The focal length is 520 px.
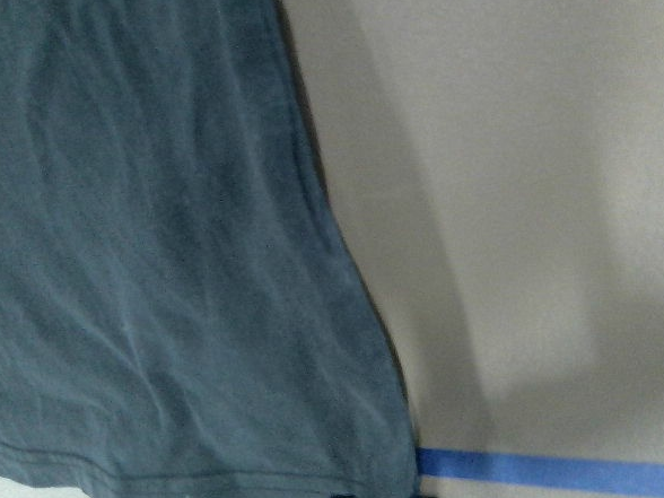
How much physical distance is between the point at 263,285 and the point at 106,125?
0.06 meters

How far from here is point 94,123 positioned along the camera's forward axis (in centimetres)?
15.2

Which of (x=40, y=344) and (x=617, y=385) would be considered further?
(x=40, y=344)

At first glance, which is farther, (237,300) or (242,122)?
(237,300)

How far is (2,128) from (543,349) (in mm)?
175

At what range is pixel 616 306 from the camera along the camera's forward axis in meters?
0.11

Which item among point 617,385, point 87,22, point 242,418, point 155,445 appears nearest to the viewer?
point 617,385

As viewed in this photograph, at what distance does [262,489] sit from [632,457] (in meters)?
0.12

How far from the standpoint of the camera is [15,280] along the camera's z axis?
0.20m

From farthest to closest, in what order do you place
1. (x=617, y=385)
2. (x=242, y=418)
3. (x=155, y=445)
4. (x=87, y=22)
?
(x=155, y=445) > (x=242, y=418) > (x=87, y=22) > (x=617, y=385)

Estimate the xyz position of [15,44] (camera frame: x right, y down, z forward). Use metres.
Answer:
(-0.093, -0.060, 0.154)

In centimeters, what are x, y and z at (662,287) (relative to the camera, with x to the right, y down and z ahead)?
(6.9, 0.8, 10.7)

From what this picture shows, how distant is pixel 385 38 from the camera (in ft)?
0.36

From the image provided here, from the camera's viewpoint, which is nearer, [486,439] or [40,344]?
[486,439]

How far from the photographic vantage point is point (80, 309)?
0.618ft

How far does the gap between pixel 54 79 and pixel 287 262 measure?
0.09 m

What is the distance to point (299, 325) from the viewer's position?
0.477ft

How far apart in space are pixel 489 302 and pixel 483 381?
2.2cm

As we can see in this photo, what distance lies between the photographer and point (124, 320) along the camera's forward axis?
17.9cm

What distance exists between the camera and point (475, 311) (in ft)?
0.41

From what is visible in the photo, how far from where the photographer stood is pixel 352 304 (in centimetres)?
13.6

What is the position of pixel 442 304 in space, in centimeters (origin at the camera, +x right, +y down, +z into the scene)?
(2.7, 1.4, 12.8)

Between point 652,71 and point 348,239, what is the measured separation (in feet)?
0.24
